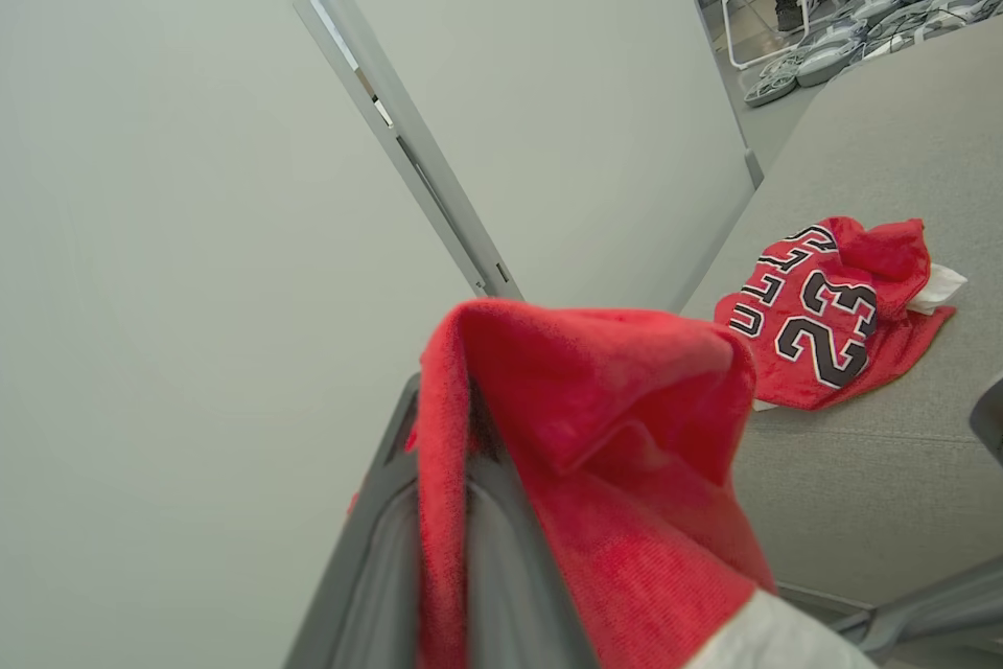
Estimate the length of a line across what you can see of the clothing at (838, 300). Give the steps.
True size ≈ 15.0 cm
Edges: (801, 231), (884, 383)
Size in the image = √((884 − 801)² + (383 − 231)²) = 173 px
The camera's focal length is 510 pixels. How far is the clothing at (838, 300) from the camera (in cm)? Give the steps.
Depth = focal length × true size ÷ size in the image = 510 × 15.0 ÷ 173 = 44.2 cm
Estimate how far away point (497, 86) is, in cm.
81.7
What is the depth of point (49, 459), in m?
0.466
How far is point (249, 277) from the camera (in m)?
0.582
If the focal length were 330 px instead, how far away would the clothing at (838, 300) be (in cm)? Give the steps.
Depth = focal length × true size ÷ size in the image = 330 × 15.0 ÷ 173 = 28.6 cm
